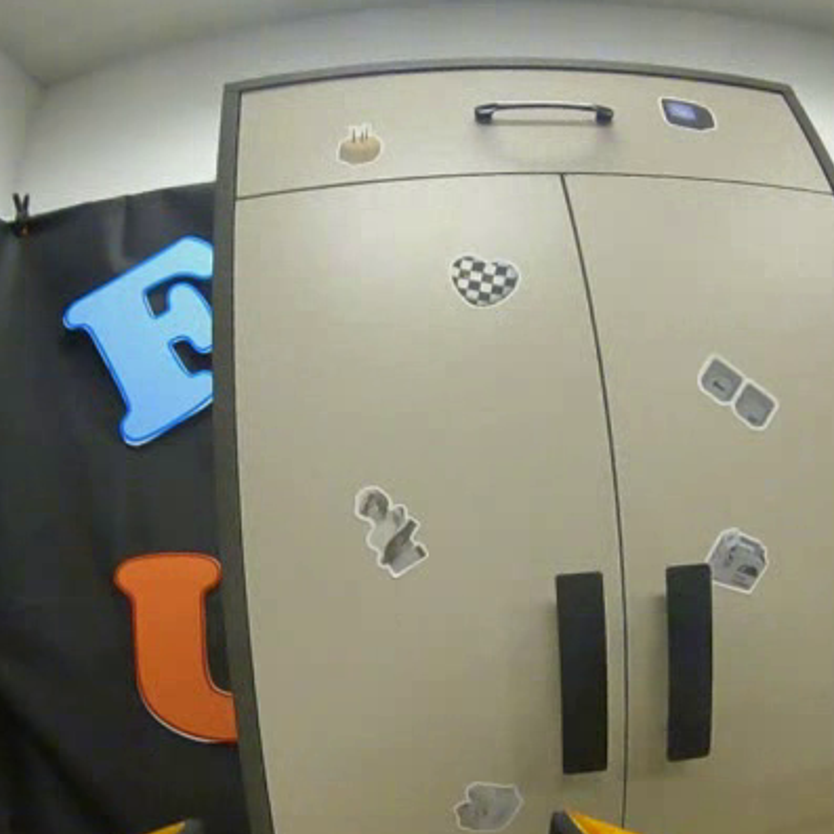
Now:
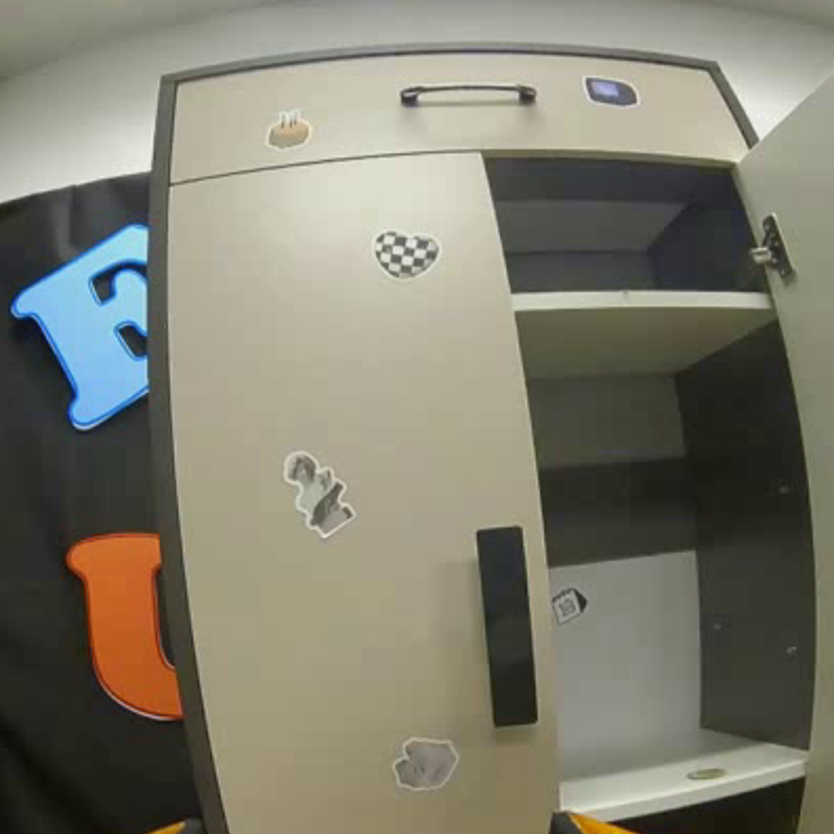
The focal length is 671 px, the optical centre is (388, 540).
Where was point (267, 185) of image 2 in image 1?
[338, 203]
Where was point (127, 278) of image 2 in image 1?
[181, 292]
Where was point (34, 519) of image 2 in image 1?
[82, 535]
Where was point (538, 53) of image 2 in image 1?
[611, 72]
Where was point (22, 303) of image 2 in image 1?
[73, 314]
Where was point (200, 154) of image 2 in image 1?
[267, 167]
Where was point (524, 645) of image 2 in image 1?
[598, 694]
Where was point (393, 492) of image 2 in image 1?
[464, 527]
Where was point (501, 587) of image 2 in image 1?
[577, 636]
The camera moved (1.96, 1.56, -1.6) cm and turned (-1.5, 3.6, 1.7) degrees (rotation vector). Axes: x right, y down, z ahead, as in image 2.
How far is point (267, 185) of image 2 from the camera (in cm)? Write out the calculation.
In image 1: (338, 203)
Lens distortion: too large to triangulate
Depth: about 43.6 cm
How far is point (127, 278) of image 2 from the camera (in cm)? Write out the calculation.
In image 1: (181, 292)
Lens distortion: too large to triangulate
Depth: about 90.6 cm
